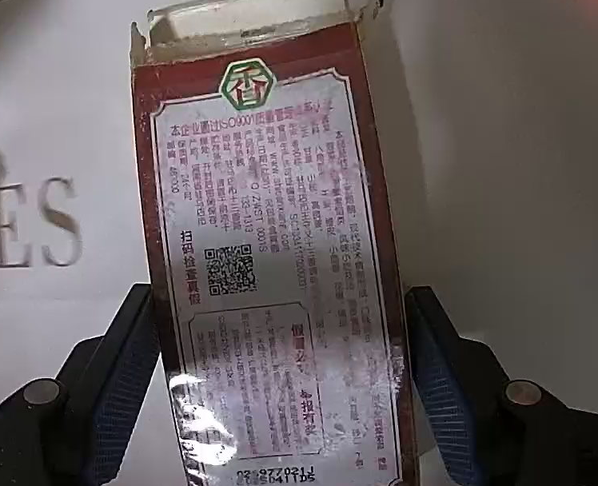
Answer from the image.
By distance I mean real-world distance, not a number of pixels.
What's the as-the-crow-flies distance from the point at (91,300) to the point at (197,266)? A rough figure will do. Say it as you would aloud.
Five centimetres.
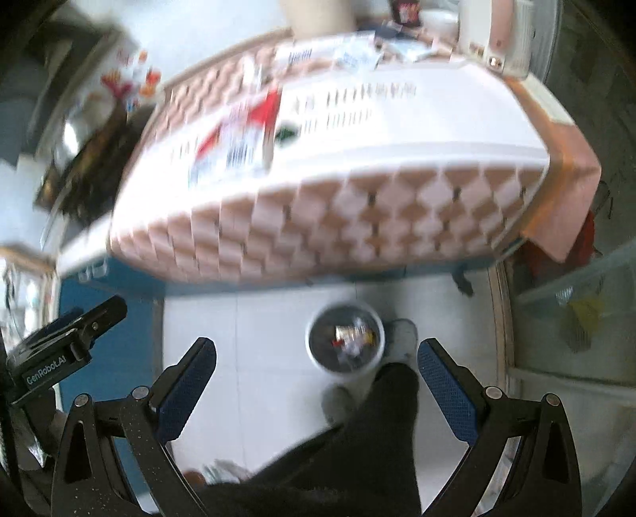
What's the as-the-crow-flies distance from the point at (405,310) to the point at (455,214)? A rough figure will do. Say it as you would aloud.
Sixty-four centimetres.
